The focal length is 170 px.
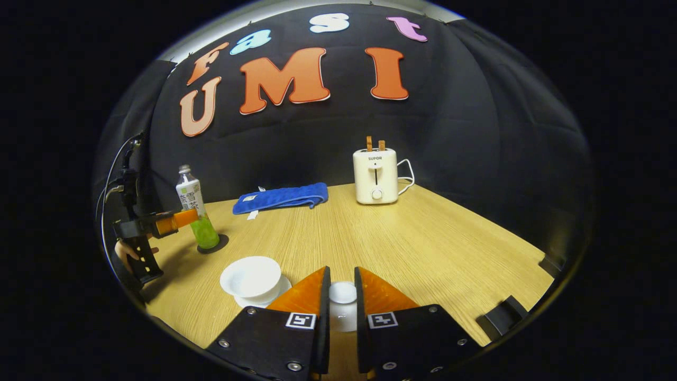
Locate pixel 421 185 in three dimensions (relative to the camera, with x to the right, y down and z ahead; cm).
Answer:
(40.2, -5.3, 76.2)

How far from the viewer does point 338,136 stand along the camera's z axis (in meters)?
0.66

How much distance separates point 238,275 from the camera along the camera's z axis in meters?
0.16

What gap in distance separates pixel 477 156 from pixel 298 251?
809mm

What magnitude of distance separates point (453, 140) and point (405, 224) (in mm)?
572

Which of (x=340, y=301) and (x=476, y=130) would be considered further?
(x=476, y=130)

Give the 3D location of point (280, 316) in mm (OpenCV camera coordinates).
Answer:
(-32, 74, 66)

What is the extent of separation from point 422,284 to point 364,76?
784mm

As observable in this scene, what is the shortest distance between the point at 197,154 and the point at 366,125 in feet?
2.61

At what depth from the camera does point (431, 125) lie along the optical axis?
2.109ft

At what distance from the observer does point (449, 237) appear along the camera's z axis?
10.62 inches

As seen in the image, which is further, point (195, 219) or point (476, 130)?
point (476, 130)

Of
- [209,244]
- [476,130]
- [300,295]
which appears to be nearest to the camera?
[300,295]

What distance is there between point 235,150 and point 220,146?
8.3 cm

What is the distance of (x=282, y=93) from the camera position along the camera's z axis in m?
0.55

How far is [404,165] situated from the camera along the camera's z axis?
2.421 feet

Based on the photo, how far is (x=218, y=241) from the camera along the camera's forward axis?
12.52 inches

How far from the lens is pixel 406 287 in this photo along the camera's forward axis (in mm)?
180

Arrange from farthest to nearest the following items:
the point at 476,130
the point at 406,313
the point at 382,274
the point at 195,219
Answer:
the point at 476,130
the point at 195,219
the point at 382,274
the point at 406,313

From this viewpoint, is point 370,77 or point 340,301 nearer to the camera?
point 340,301

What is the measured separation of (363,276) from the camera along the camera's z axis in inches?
4.96

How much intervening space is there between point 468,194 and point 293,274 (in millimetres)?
801

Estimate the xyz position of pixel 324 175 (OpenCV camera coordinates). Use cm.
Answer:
(-6.3, -9.6, 72.8)
